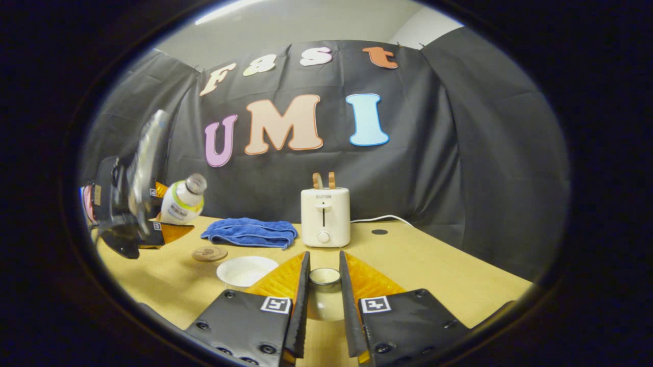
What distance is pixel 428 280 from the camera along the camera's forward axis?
218 mm

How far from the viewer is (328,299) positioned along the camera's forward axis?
103 millimetres

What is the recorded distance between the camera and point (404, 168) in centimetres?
72.2

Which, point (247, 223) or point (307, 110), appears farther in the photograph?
point (307, 110)

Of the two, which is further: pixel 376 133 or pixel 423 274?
pixel 376 133

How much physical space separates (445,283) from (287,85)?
1.198 meters

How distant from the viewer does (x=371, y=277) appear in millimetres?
96

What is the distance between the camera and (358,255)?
384 mm

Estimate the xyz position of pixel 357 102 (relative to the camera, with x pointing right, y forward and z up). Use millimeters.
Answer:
(168, 771, 523)

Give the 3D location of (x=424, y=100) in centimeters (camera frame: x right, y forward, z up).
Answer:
(56.2, 69.7, 56.9)

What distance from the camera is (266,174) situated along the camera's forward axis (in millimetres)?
822

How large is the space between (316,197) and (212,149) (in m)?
0.862

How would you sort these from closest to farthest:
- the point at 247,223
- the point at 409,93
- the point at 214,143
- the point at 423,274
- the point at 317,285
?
the point at 317,285, the point at 423,274, the point at 247,223, the point at 409,93, the point at 214,143

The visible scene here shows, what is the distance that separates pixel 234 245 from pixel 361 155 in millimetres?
697

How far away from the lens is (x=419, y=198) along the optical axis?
0.720 meters

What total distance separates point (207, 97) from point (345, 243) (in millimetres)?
1476

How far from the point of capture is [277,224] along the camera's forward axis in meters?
0.598
